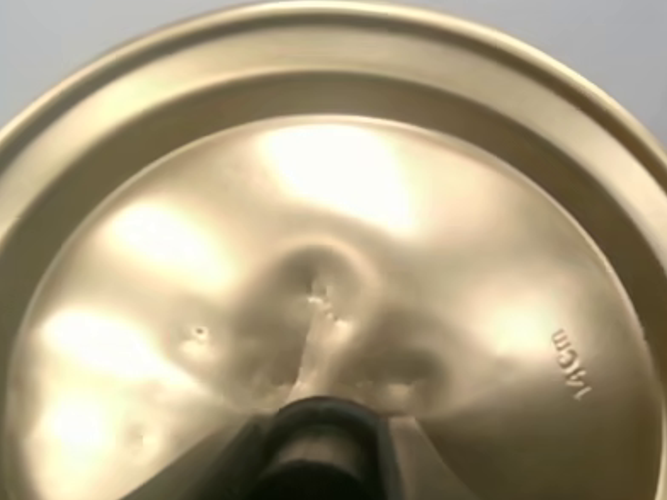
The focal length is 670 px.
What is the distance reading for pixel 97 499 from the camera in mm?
152

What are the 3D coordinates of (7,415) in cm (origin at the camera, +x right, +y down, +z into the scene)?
(-7.4, 3.8, 15.6)

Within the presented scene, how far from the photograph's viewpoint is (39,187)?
152mm

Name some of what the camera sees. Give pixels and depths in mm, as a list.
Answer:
- lid (339, 284): 149 mm

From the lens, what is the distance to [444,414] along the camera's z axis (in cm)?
14.5

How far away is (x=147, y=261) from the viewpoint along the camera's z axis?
0.154m

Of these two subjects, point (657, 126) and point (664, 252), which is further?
point (657, 126)

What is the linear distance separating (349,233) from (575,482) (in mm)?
76

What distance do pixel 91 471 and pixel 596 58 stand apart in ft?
1.374

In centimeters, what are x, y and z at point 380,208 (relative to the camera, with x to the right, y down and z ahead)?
(1.1, -0.9, 15.0)

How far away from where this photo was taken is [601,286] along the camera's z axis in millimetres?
145

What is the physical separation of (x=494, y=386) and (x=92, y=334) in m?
0.092

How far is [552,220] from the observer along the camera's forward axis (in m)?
0.148

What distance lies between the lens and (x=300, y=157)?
154 millimetres

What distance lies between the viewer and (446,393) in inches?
5.73

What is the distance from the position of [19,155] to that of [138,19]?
231mm

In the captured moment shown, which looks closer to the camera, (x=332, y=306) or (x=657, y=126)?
(x=332, y=306)

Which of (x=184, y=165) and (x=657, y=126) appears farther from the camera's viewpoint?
(x=657, y=126)
